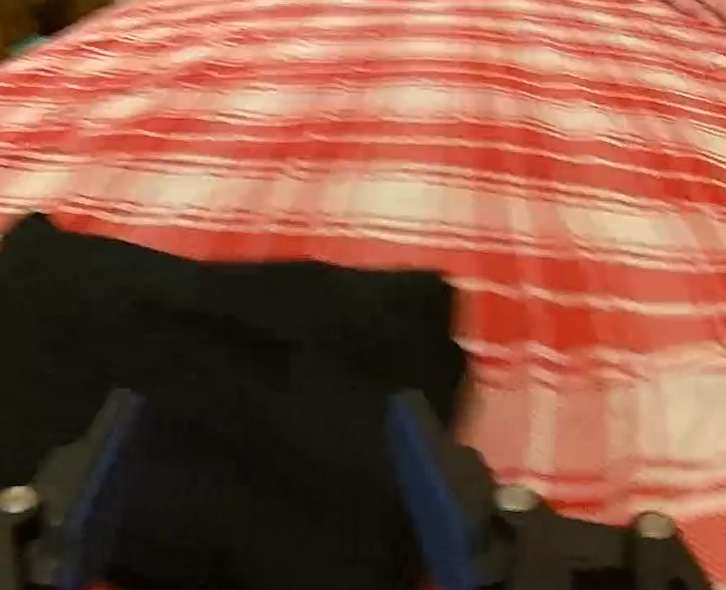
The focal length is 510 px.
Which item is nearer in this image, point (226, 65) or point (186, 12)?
point (226, 65)

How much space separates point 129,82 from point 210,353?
0.525 meters

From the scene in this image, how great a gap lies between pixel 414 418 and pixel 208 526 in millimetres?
97

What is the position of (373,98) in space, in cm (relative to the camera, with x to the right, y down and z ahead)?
(1.5, -19.0, 47.1)

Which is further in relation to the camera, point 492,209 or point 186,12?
point 186,12

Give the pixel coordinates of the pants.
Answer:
[218, 392]

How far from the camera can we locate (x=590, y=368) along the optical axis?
0.759 ft

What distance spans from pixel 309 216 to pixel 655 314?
8.85 inches

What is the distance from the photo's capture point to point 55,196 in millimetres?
369

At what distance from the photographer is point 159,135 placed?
43.6 centimetres

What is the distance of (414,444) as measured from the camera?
0.097m

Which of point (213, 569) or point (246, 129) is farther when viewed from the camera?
point (246, 129)

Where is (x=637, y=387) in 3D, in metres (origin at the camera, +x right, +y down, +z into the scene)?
(0.133, 0.044, 0.216)

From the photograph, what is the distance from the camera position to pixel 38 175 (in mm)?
401

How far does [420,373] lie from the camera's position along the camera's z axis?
204 millimetres

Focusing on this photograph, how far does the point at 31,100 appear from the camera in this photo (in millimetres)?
561

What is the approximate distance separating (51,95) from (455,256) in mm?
611

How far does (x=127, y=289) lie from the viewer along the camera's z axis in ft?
0.743
